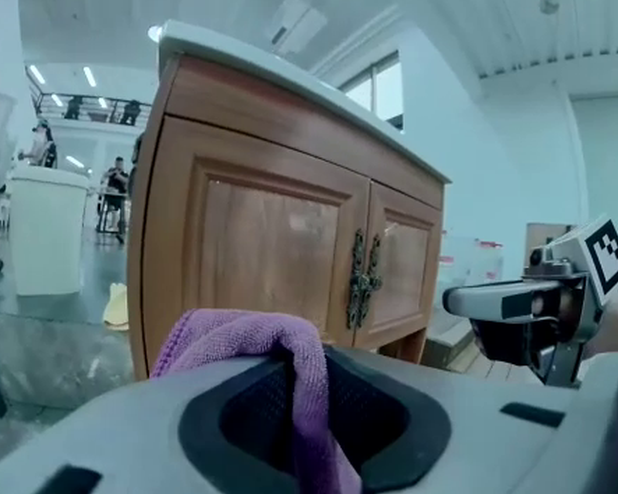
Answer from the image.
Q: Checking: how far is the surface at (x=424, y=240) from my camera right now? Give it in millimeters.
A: The camera is 432mm from the surface at (x=424, y=240).
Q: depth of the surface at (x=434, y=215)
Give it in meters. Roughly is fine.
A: About 0.44m.
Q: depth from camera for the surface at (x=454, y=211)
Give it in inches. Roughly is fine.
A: The depth is 97in.
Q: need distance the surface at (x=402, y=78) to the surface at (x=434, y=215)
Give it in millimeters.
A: Around 4141mm, point to point.
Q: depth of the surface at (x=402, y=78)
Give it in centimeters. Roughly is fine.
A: It's roughly 300cm from the lens.
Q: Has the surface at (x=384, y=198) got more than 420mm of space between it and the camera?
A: No
